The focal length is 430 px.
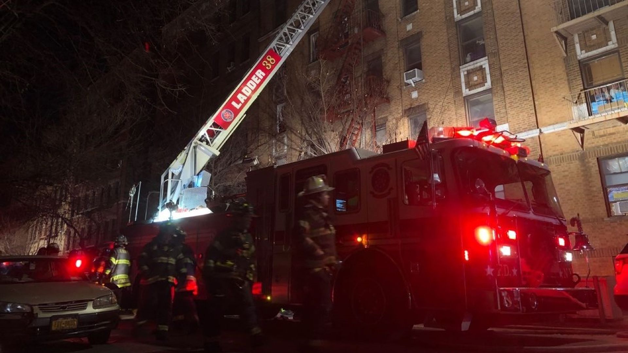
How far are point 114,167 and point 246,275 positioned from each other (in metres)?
20.2

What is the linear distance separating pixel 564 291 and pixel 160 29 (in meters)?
7.32

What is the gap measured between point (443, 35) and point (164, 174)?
1163 cm

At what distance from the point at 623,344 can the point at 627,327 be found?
2734mm

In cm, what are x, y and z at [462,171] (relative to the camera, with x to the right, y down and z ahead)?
(181, -6, 525)

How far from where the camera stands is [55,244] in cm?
1253

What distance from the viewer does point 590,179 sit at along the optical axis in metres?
12.4

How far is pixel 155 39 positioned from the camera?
7699mm

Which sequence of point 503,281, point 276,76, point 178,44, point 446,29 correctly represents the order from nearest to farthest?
1. point 503,281
2. point 178,44
3. point 446,29
4. point 276,76

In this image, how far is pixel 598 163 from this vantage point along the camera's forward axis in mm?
12359

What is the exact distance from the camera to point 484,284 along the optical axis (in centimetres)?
471

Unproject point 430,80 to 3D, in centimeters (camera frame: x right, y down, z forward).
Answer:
(454, -375, 1673)

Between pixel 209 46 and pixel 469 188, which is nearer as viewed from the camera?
pixel 469 188

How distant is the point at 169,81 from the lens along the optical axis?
10406 millimetres

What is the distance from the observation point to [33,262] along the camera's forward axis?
6.45m

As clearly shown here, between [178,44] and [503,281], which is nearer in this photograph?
[503,281]

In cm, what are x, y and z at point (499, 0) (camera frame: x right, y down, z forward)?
(663, -630, 1539)

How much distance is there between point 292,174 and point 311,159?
17.1 inches

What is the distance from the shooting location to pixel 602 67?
12867 millimetres

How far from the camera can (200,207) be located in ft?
35.6

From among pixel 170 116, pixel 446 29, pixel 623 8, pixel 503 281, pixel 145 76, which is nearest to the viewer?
pixel 503 281

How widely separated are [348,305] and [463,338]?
1630 mm

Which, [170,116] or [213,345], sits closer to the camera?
[213,345]
